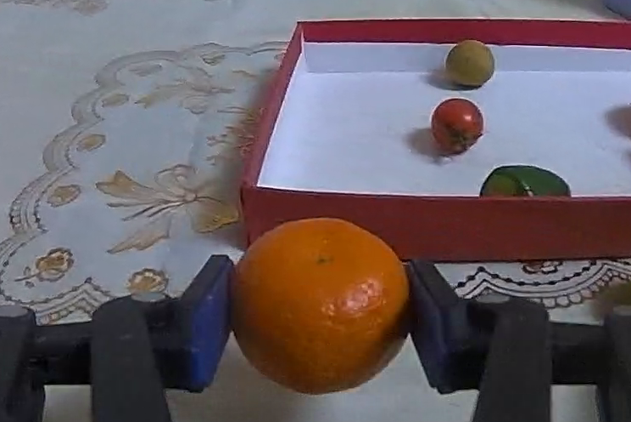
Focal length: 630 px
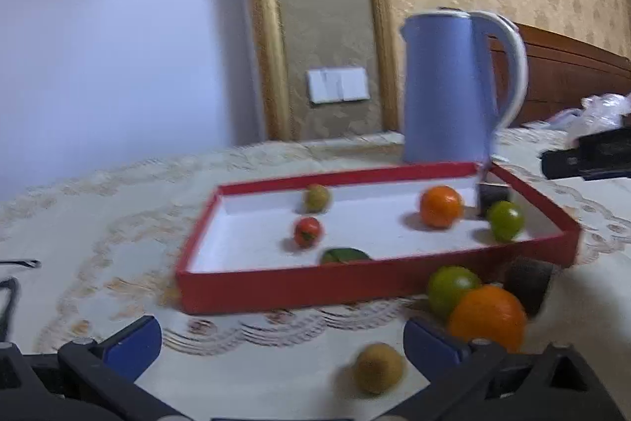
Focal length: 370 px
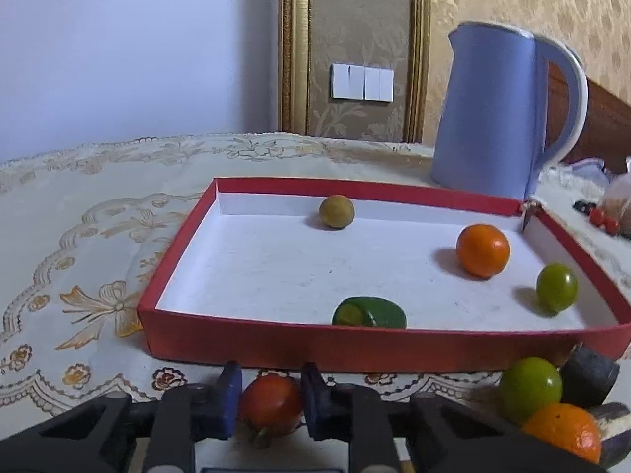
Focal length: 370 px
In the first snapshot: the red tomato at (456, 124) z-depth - 30.2 centimetres.
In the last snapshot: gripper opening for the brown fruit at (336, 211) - 3.0 centimetres.
